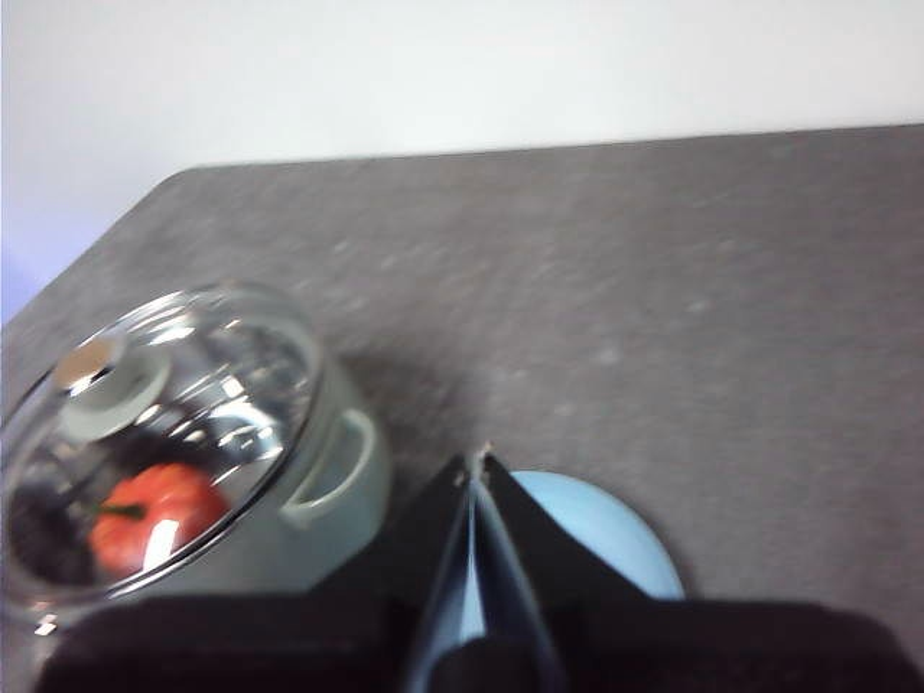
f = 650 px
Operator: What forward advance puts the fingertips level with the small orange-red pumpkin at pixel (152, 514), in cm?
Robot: 22
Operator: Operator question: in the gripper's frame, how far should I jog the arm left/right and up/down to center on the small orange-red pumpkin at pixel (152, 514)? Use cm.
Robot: 20 left / 17 down
